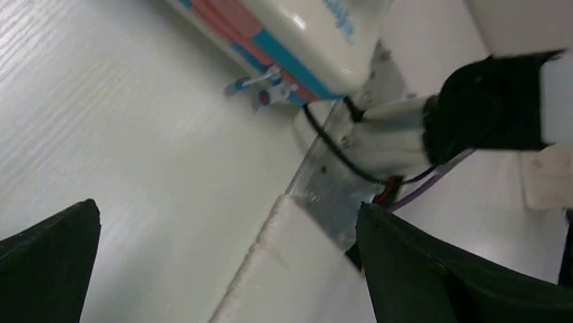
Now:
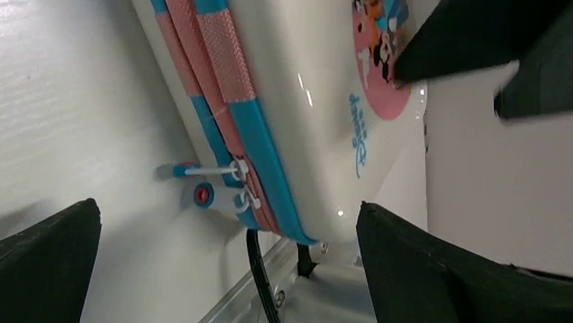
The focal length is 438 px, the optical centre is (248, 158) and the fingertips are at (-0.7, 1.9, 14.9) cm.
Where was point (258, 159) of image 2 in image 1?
[282, 61]
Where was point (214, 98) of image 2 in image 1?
[240, 39]
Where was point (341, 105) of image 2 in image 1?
[317, 6]
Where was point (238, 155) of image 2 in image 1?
[269, 64]
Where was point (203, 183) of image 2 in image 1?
[260, 91]
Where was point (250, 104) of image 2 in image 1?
[261, 32]
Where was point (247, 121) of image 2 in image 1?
[265, 43]
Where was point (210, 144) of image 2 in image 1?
[251, 63]
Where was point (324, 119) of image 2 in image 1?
[308, 21]
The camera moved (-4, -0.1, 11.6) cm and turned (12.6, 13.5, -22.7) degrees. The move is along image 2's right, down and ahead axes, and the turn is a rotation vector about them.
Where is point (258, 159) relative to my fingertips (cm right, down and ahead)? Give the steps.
Same point in image 1: (282, 61)
Lens distortion: small
Without the rotation = (282, 61) rotated by (-12.6, -13.5, 22.7) degrees = (196, 157)
Shift in x = 196 − 258 = -62 px
Pixels from centre = 196 − 248 = -52 px
Depth = (focal length × move right − pixels from centre × move ahead) / shift = (438 × (-4) − (-52) × 11.6) / (-62) = (-1752 − (-603.2)) / (-62) = -1148.8 / (-62) = 18.5 cm
Right of the camera = (x − centre x) × depth / focal length = (258 − 248) × 18.5 / 438 = 0.4 cm
Down from the camera = (y − centre y) × depth / focal length = (159 − 158) × 18.5 / 438 = 0.0 cm
From the fingertips = (right, down, depth) − fingertips = (0.4, 0.0, 18.5) − (-0.7, 1.9, 14.9) = (1.1, -1.9, 3.6) cm
Would the fingertips close on that exact spot? no
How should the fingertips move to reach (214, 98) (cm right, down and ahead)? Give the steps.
Same point in image 1: (240, 39)
Lens distortion: small
Without the rotation = (240, 39) rotated by (-12.6, -13.5, 22.7) degrees = (167, 120)
Shift in x = 167 − 214 = -47 px
Pixels from centre = 167 − 248 = -81 px
Depth = (focal length × move right − pixels from centre × move ahead) / shift = (438 × (-4) − (-81) × 11.6) / (-47) = (-1752 − (-939.6)) / (-47) = -812.4 / (-47) = 17.3 cm
Right of the camera = (x − centre x) × depth / focal length = (214 − 248) × 17.3 / 438 = -1.3 cm
Down from the camera = (y − centre y) × depth / focal length = (98 − 158) × 17.3 / 438 = -2.4 cm
From the fingertips = (right, down, depth) − fingertips = (-1.3, -2.4, 17.3) − (-0.7, 1.9, 14.9) = (-0.6, -4.3, 2.4) cm
Would the fingertips close on that exact spot? no
